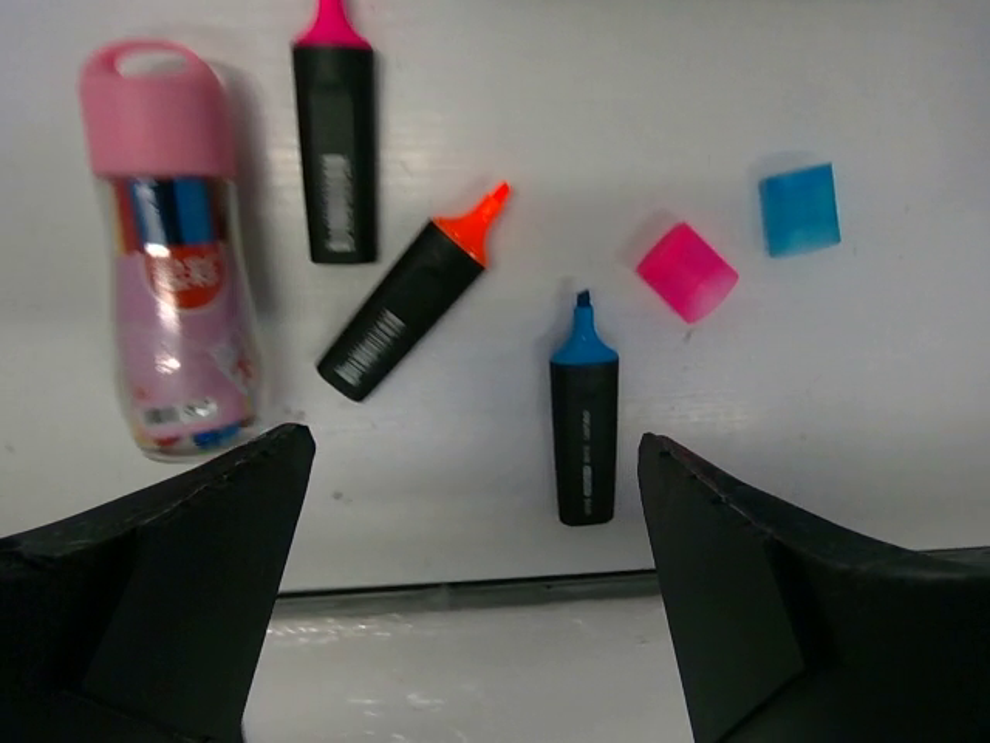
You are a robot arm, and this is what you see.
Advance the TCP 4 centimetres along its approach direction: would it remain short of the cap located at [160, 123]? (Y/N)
Y.
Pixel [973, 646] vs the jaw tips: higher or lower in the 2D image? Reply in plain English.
In the 2D image, pixel [973, 646] appears lower than the jaw tips.
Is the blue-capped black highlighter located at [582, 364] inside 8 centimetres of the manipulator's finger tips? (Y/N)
N.
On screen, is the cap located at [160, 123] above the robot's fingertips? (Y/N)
Y.
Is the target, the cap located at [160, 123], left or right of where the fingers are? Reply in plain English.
To bring the tool in line with the cap located at [160, 123], nudge it left.
